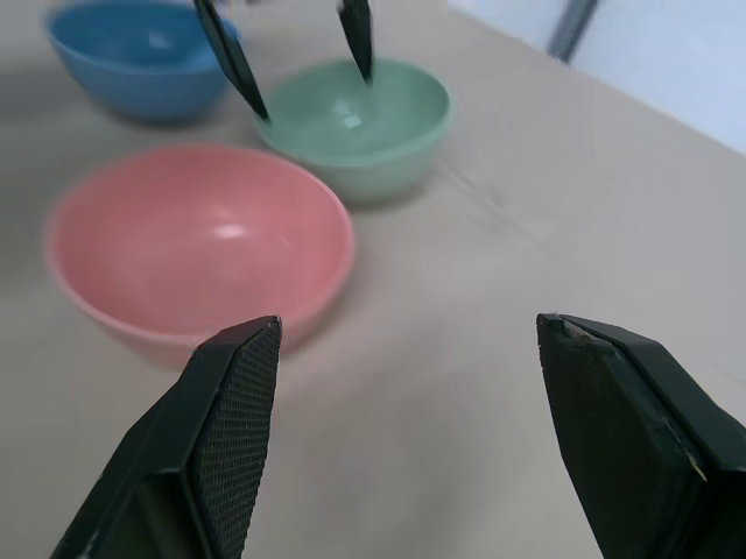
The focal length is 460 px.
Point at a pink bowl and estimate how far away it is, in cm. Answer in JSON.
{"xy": [199, 245], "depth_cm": 27.6}
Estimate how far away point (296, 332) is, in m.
0.215
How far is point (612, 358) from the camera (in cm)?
7.2
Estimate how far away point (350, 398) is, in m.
0.229
